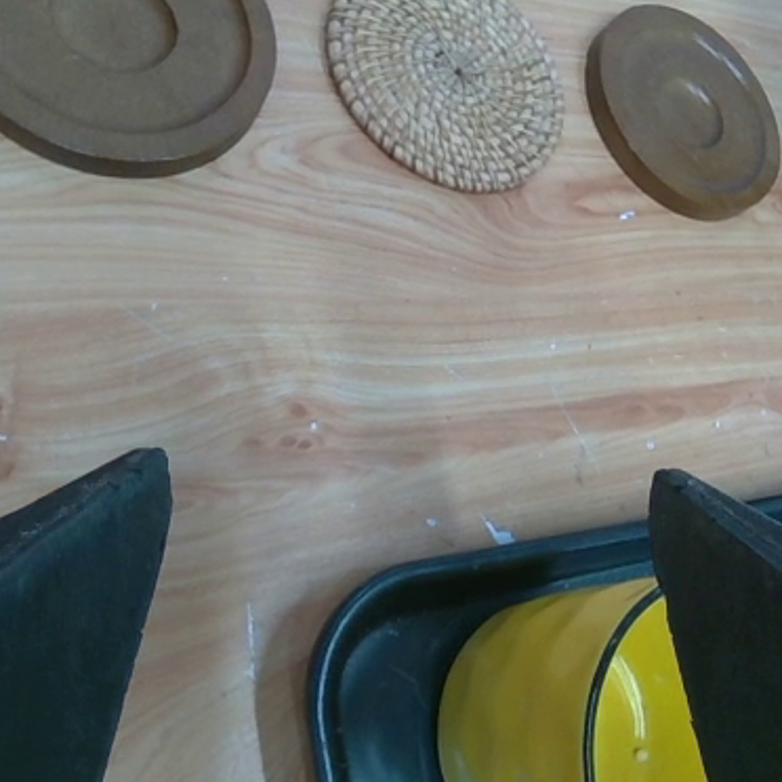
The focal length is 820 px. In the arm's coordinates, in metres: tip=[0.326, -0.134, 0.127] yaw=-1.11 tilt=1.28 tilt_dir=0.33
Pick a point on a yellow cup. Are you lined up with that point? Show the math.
Yellow cup: pixel (568, 743)
Going straight down, the gripper lands at: (252, 566)
Offset right in the picture ≈ 0.060 m
Offset up in the picture ≈ -0.045 m
Picture right, in the arm's axes = (cos(yaw), sin(yaw)) = (cos(-1.11), sin(-1.11)) = (0.445, -0.896)
Picture up, in the arm's axes = (-sin(yaw), cos(yaw)) = (0.896, 0.445)
Move = offset right · picture right + offset up · picture up = 0.060 · (0.445, -0.896) + (-0.045) · (0.896, 0.445) = (-0.014, -0.074) m
New position = tip + move = (0.326, -0.134) + (-0.014, -0.074) = (0.312, -0.208) m
Distance to move = √((-0.014)² + (-0.074)²) = 0.075 m
Lined up (within 0.02 m)? 0.075 ≥ 0.02, so no
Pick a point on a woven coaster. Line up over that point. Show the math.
Woven coaster: pixel (446, 76)
Going straight down, the gripper lands at: (252, 566)
Offset right in the picture ≈ 0.057 m
Offset up in the picture ≈ 0.197 m
Picture right, in the arm's axes = (cos(yaw), sin(yaw)) = (cos(-1.11), sin(-1.11)) = (0.445, -0.896)
Picture up, in the arm's axes = (-sin(yaw), cos(yaw)) = (0.896, 0.445)
Move = offset right · picture right + offset up · picture up = 0.057 · (0.445, -0.896) + 0.197 · (0.896, 0.445) = (0.202, 0.037) m
New position = tip + move = (0.326, -0.134) + (0.202, 0.037) = (0.528, -0.097) m
Distance to move = √(0.202² + 0.037²) = 0.205 m
Lined up already (within 0.02 m)? 0.205 ≥ 0.02, so no
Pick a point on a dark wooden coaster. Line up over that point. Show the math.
Dark wooden coaster: pixel (106, 32)
Going straight down, the gripper lands at: (252, 566)
Offset right in the picture ≈ -0.070 m
Offset up in the picture ≈ 0.168 m
Picture right, in the arm's axes = (cos(yaw), sin(yaw)) = (cos(-1.11), sin(-1.11)) = (0.445, -0.896)
Picture up, in the arm's axes = (-sin(yaw), cos(yaw)) = (0.896, 0.445)
Move = offset right · picture right + offset up · picture up = -0.070 · (0.445, -0.896) + 0.168 · (0.896, 0.445) = (0.119, 0.137) m
New position = tip + move = (0.326, -0.134) + (0.119, 0.137) = (0.445, 0.003) m
Distance to move = √(0.119² + 0.137²) = 0.181 m
Lined up already (within 0.02 m)? 0.181 ≥ 0.02, so no
